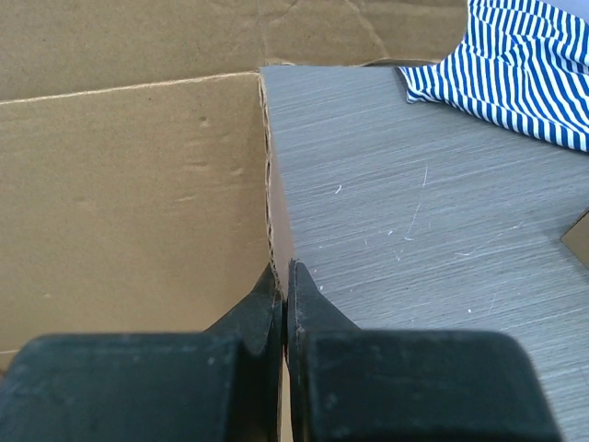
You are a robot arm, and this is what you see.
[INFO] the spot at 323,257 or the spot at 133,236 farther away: spot at 323,257
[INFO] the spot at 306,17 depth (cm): 10
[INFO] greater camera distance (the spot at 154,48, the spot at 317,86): spot at 317,86
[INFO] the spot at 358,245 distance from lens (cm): 34
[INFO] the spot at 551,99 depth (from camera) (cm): 40
